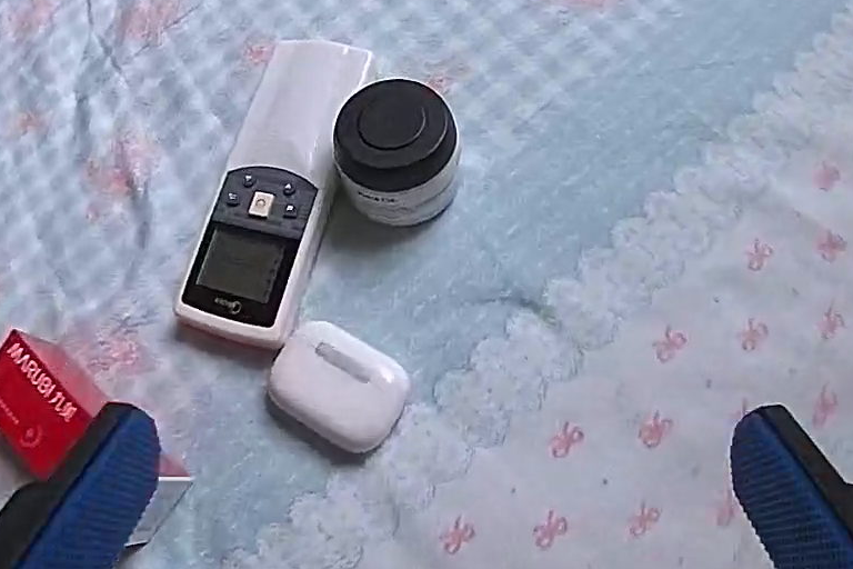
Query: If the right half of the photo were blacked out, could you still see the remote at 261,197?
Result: Yes.
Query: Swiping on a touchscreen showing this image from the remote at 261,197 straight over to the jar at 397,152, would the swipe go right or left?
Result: Right.
